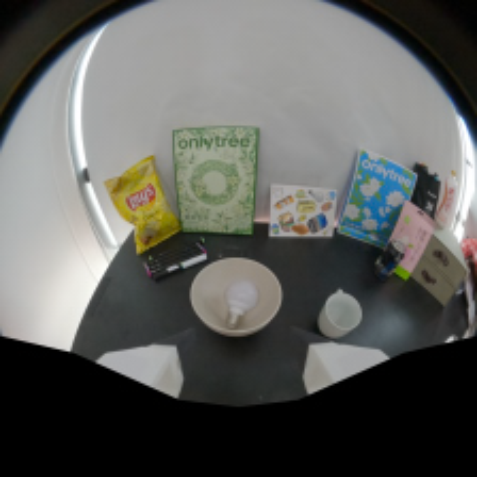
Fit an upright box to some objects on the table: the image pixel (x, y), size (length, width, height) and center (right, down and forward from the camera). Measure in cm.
1. white mug: [341, 314], [8.3, 7.5, 7.0], [17.7, 14.7, 28.2] cm
2. beige bowl: [207, 288], [14.3, 14.2, 7.0], [-0.4, 11.2, 32.2] cm
3. black marker pack: [167, 262], [15.7, 8.2, 1.7], [-15.3, 5.2, 43.6] cm

